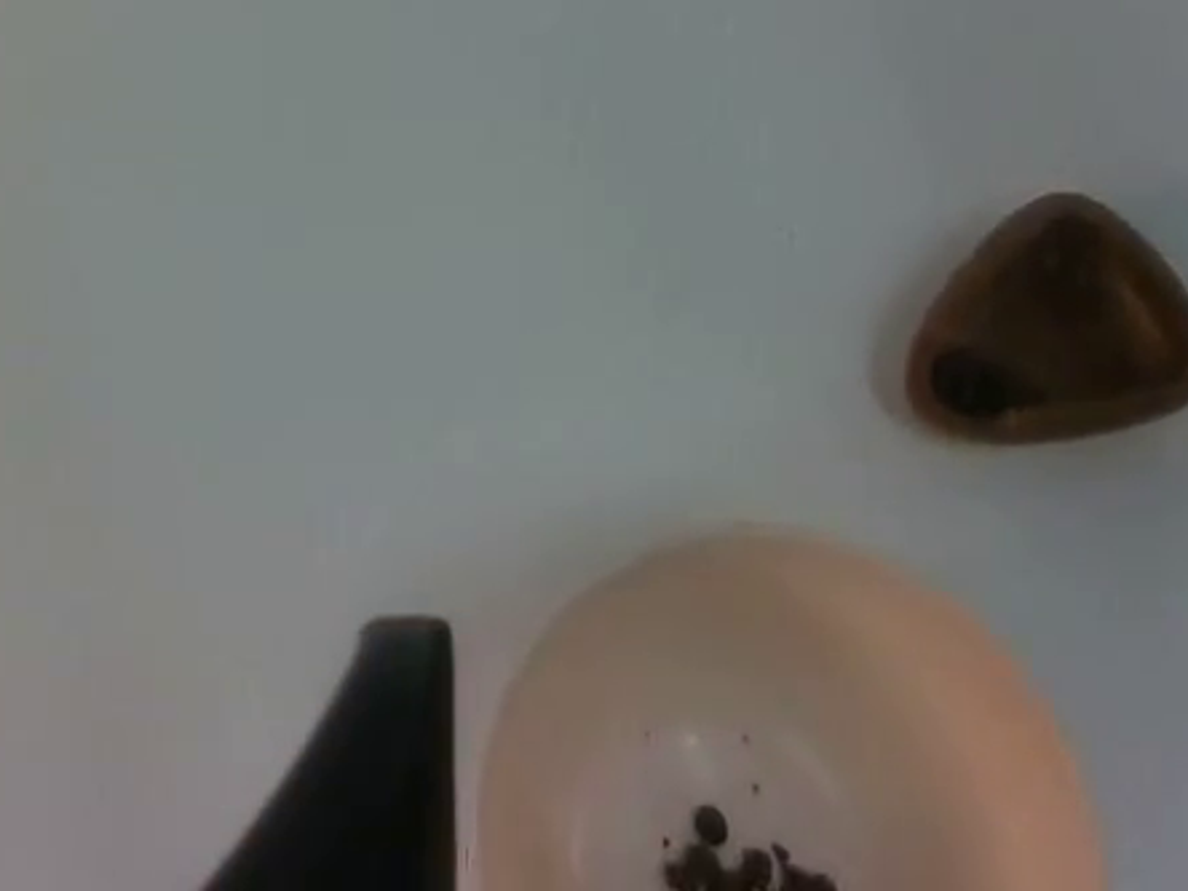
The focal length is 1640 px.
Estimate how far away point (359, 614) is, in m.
0.456
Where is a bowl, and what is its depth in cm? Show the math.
Location: (763, 675)
Endpoints: (501, 709), (1047, 709)
Size in the image = 1047 − 501 = 546 px
Real size ≈ 13.7 cm
Distance from the camera = focal length × real size ÷ size in the image = 1640 × 13.7 ÷ 546 = 41.2 cm
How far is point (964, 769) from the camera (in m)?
0.415
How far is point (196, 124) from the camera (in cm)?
52.0
